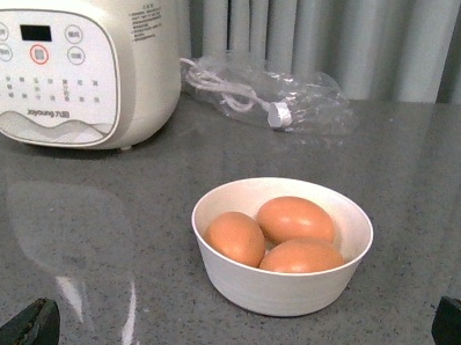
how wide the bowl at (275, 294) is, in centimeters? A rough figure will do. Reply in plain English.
The bowl at (275, 294) is approximately 11 cm in width.
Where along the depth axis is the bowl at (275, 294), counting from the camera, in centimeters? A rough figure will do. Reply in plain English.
From the lens, the bowl at (275, 294) is about 27 cm away.
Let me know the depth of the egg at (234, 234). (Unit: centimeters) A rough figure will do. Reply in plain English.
The estimated depth of the egg at (234, 234) from the camera is 30 cm.
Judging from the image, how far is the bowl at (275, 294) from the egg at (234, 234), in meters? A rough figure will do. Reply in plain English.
The bowl at (275, 294) and the egg at (234, 234) are 0.05 m apart.
